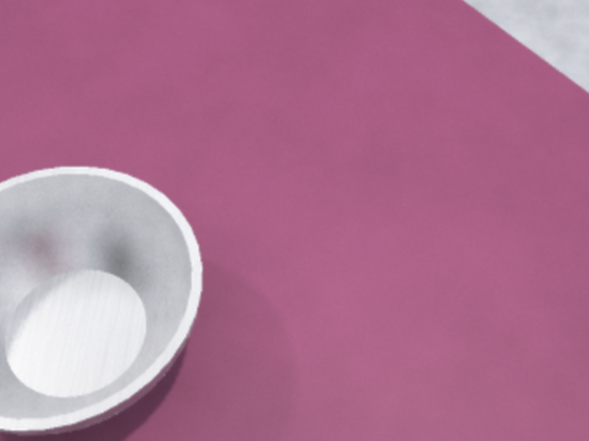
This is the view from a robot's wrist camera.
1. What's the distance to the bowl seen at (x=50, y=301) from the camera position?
25 centimetres from the camera.
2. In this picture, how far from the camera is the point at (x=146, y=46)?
Maybe 33 centimetres.
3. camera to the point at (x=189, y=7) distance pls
That's 35 centimetres.
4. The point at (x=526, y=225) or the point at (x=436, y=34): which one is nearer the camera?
The point at (x=526, y=225) is closer.
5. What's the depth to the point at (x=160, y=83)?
32 centimetres.
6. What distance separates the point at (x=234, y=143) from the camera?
Its depth is about 30 centimetres.
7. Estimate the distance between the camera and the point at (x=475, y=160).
30 centimetres or so.
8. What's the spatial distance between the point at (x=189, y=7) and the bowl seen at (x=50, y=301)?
It's about 17 centimetres.
